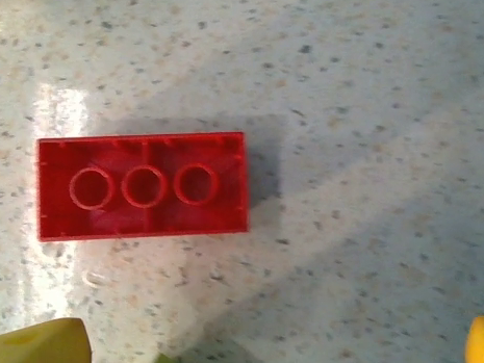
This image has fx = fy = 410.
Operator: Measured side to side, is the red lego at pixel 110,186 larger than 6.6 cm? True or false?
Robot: False
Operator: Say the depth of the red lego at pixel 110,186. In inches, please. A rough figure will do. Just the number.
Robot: 5
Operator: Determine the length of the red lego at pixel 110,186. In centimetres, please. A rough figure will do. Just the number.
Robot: 6
